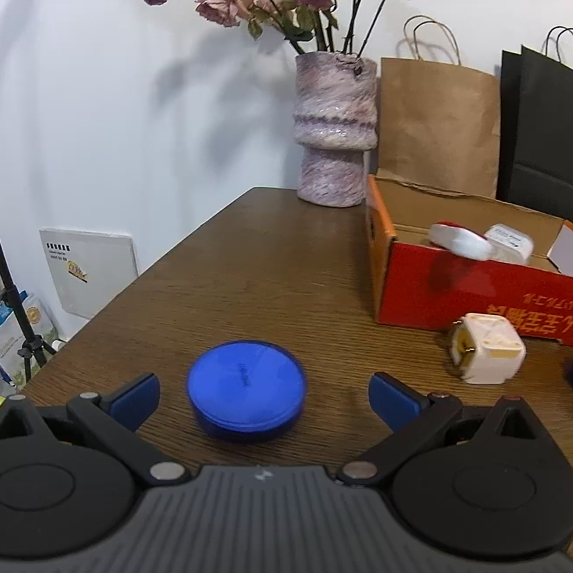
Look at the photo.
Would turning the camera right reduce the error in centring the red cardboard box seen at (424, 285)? Yes
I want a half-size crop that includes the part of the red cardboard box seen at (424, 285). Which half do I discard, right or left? Left
